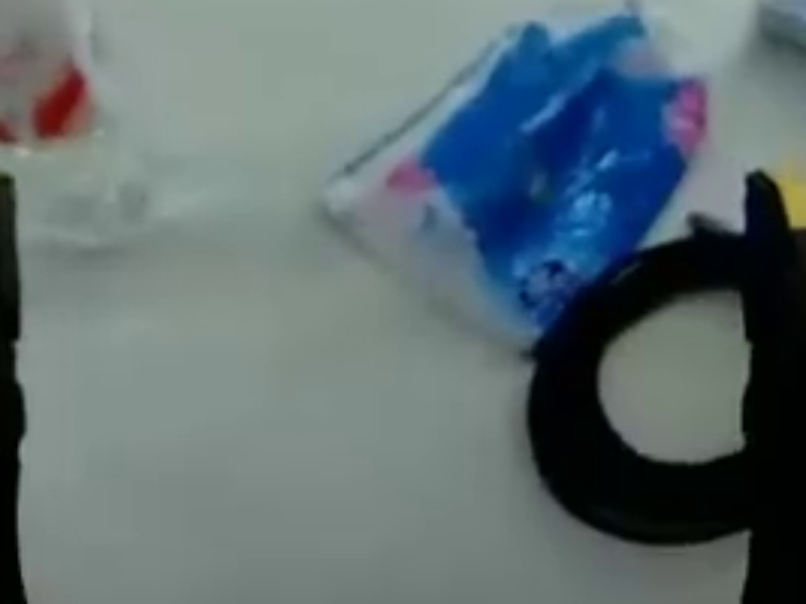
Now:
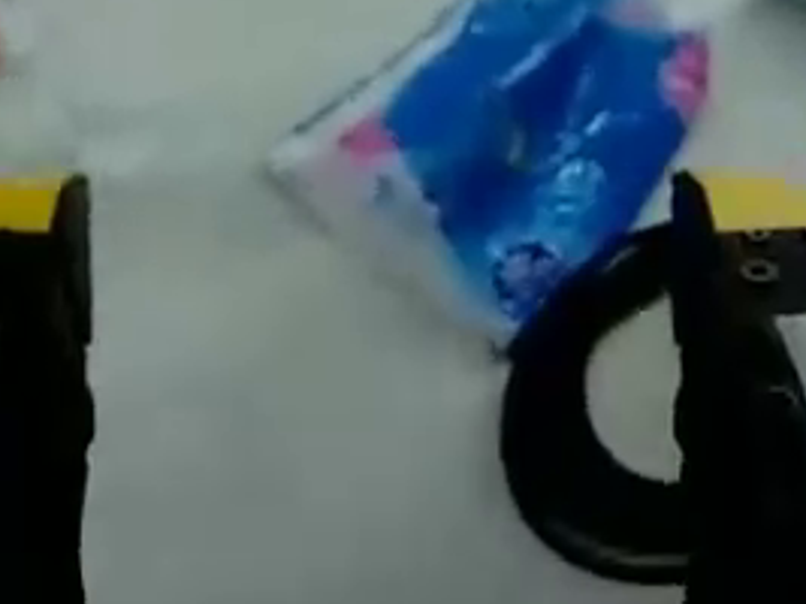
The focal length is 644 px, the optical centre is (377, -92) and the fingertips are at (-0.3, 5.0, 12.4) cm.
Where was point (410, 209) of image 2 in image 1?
[451, 234]
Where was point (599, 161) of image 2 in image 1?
[609, 192]
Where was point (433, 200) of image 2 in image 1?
[471, 227]
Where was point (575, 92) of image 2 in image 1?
[588, 132]
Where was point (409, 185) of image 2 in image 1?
[450, 214]
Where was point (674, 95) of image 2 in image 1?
[676, 133]
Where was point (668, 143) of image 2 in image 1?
[671, 176]
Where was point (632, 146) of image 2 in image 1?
[639, 179]
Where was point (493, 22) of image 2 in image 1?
[515, 74]
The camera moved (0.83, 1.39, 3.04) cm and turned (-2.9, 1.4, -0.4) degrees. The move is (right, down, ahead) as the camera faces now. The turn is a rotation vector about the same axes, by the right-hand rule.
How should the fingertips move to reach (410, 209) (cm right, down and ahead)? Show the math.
Same point in image 1: (451, 234)
Lens distortion: too large to triangulate
Depth ≈ 14.9 cm
Right of the camera ≈ 0.8 cm
Down from the camera ≈ 7.5 cm
From the fingertips = (right, down, depth) − fingertips = (0.8, 7.5, 14.9) − (-0.3, 5.0, 12.4) = (1.1, 2.5, 2.5) cm
Is that point where the fingertips would close? no
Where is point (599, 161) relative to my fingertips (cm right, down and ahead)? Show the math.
Same point in image 1: (609, 192)
Lens distortion: too large to triangulate
Depth ≈ 17.5 cm
Right of the camera ≈ 6.7 cm
Down from the camera ≈ 7.6 cm
From the fingertips = (right, down, depth) − fingertips = (6.7, 7.6, 17.5) − (-0.3, 5.0, 12.4) = (7.0, 2.6, 5.1) cm
Is that point where the fingertips would close? no
